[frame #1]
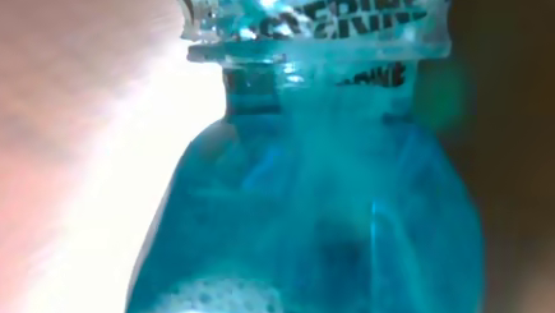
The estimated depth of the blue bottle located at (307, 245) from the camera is 2.2 inches.
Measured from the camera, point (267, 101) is 2.8 inches away.
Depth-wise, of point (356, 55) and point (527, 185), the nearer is point (356, 55).
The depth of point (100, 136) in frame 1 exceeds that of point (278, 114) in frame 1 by 1.4 inches.
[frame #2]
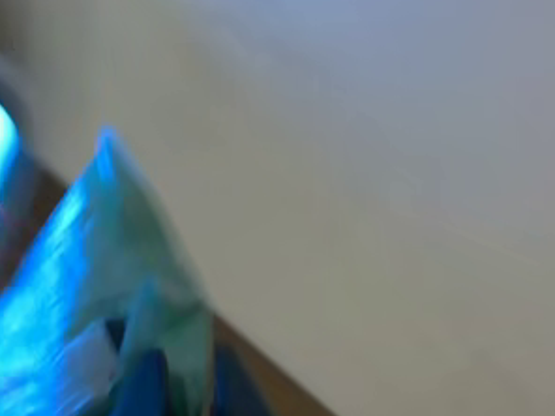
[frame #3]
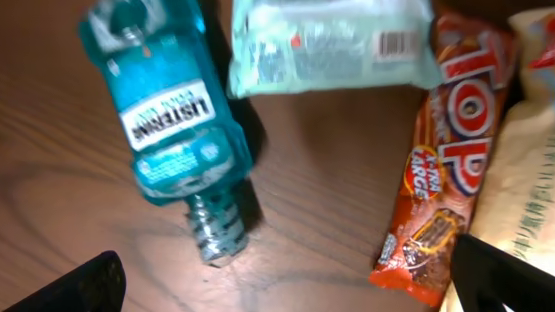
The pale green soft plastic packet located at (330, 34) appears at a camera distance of 7.2 inches.
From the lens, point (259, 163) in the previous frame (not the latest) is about 10.1 inches away.
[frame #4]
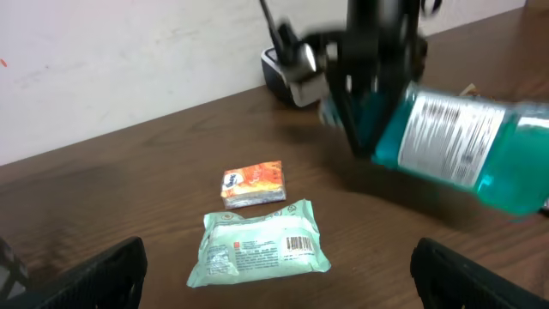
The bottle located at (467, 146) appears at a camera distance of 7.9 inches.
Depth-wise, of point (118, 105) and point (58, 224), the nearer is point (58, 224).
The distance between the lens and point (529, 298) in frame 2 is 12.7 inches.
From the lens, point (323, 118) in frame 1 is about 2.7 inches away.
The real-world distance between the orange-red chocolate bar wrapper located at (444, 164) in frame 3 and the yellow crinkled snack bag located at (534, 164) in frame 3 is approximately 1.6 inches.
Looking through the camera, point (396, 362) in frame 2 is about 16.0 inches away.
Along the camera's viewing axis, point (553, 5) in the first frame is 2.9 inches out.
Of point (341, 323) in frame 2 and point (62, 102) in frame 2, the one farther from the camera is point (341, 323) in frame 2.
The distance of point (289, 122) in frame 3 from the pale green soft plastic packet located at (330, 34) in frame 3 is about 2.4 inches.
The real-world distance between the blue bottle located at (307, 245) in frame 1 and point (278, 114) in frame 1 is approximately 1.0 inches.
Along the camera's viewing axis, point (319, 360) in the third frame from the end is 16.4 inches out.
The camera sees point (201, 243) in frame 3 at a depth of 7.5 inches.
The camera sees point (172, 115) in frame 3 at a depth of 7.3 inches.
